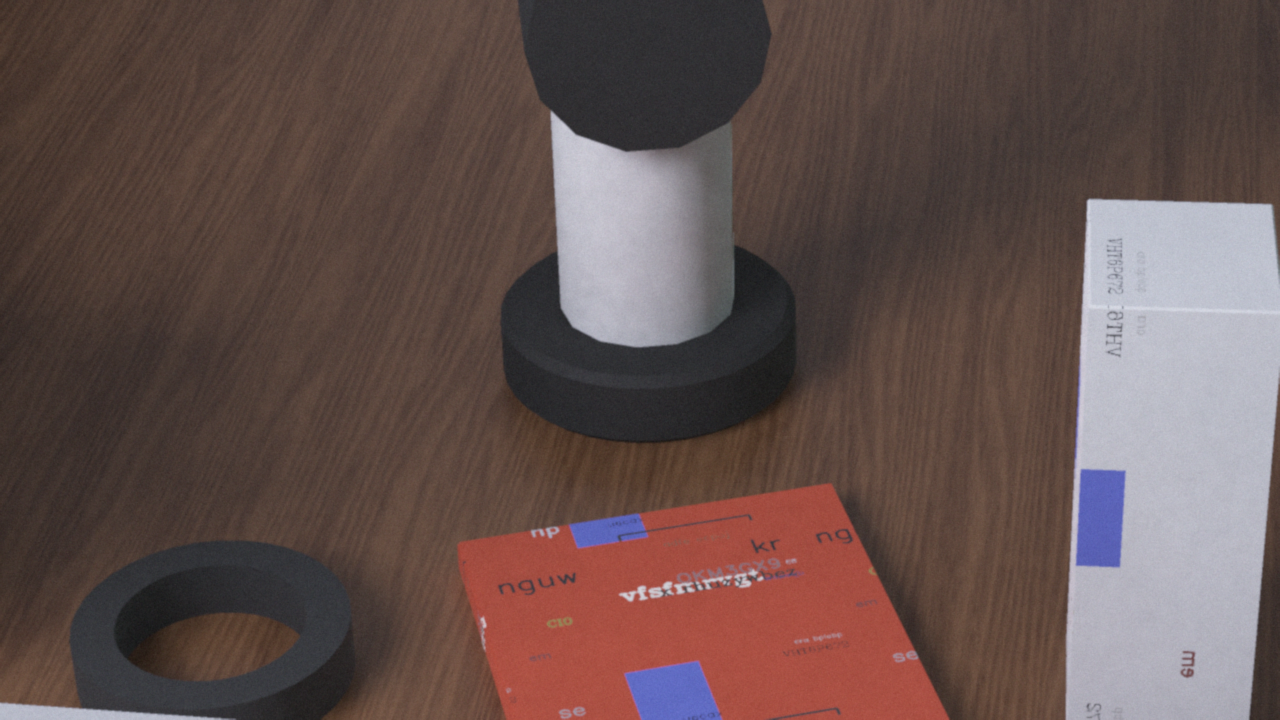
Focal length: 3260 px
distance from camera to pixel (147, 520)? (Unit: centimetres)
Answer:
Pixel (147, 520) sits about 139 centimetres away.
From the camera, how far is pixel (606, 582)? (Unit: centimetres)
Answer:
132 centimetres, roughly.
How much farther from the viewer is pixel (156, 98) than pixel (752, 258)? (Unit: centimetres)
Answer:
My estimate is 23 centimetres.
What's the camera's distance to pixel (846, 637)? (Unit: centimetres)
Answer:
Pixel (846, 637) sits about 128 centimetres away.
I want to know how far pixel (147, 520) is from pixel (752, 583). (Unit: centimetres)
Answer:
I get 27 centimetres.
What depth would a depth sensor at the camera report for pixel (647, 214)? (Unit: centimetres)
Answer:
Estimated at 139 centimetres.
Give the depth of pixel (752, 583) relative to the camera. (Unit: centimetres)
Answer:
That's 132 centimetres.
